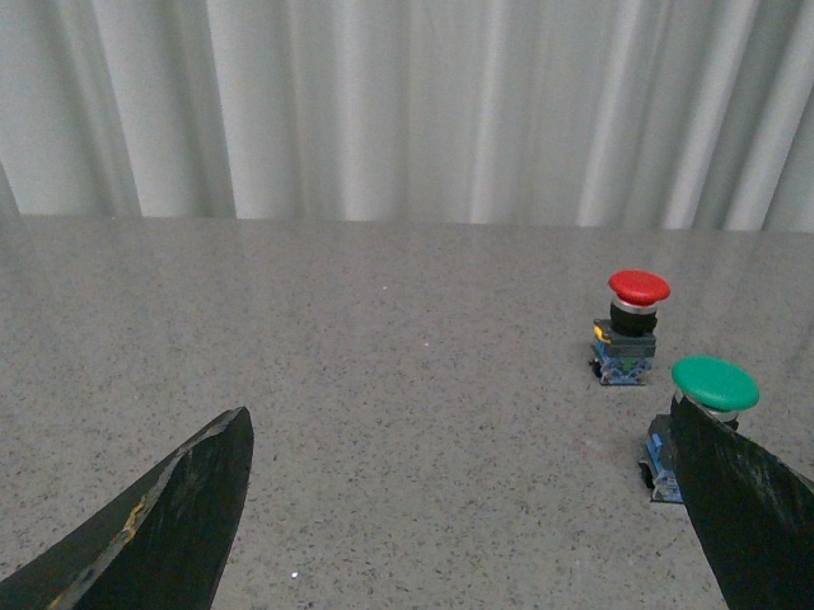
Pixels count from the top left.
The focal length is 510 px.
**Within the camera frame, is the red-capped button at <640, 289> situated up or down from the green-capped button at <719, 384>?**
up

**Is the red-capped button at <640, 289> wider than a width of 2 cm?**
yes

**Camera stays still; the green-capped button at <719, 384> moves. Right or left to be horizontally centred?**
left

